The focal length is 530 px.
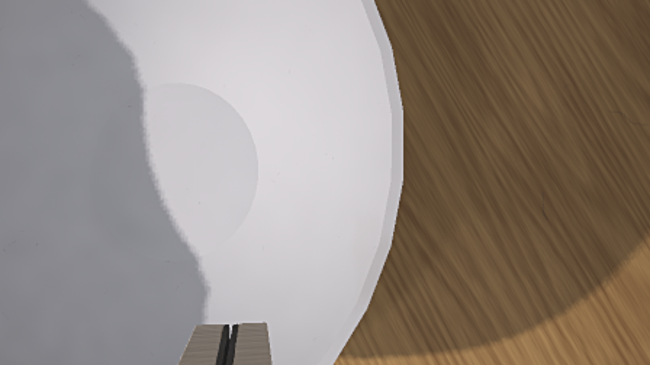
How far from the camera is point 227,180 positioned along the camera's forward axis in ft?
0.753

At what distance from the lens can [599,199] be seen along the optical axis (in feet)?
0.708

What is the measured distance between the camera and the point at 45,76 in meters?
0.225

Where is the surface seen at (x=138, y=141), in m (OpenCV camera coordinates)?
(-0.086, -0.019, 0.235)

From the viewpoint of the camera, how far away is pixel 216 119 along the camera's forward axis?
0.231 metres

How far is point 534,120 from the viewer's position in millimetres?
220

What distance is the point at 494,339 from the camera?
217 mm

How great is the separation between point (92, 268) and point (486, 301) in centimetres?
17.1

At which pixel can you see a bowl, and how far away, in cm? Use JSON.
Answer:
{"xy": [95, 174], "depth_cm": 23.7}

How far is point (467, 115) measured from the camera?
0.223m

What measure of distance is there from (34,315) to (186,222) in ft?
0.242

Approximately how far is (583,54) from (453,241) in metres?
0.088

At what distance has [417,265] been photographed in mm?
222

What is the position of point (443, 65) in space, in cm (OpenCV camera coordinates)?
(4.8, -4.8, 22.5)

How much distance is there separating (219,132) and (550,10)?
0.143 meters
